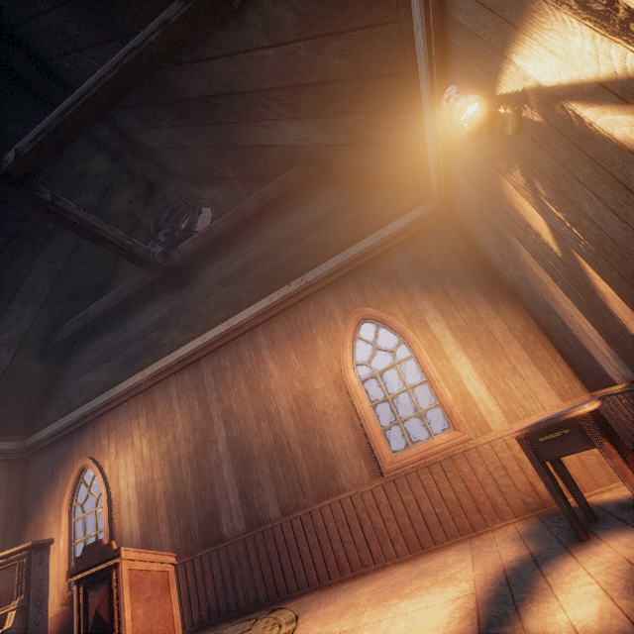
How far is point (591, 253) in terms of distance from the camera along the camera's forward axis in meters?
2.31

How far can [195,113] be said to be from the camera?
5395 mm

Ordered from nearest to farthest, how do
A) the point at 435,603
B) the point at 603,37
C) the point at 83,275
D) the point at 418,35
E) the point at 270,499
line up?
the point at 603,37 < the point at 435,603 < the point at 418,35 < the point at 270,499 < the point at 83,275

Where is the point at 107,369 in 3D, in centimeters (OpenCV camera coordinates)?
(-451, 114, 683)

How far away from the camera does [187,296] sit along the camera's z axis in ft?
21.5

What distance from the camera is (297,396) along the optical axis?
4875 mm

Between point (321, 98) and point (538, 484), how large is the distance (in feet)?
17.4

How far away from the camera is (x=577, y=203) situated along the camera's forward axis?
7.19 feet

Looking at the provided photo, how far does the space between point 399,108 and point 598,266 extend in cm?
292

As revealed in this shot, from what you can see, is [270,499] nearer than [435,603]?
No

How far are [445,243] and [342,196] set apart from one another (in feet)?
6.93

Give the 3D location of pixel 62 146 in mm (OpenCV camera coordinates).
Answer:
(-3108, -2090, 3877)

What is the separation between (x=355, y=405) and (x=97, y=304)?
5865 millimetres

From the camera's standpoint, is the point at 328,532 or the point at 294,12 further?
the point at 328,532

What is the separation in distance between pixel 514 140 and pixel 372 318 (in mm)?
2751

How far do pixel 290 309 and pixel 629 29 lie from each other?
4.57 m

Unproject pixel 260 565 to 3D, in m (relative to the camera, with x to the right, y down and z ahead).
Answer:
(-0.77, 3.36, 4.29)

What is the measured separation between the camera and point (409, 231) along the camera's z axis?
493 cm

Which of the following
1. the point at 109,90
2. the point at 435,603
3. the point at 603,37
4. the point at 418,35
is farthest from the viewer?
the point at 109,90

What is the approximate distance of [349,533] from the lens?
157 inches

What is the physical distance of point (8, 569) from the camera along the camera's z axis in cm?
460

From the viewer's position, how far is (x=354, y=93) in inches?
155

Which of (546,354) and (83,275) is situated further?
(83,275)
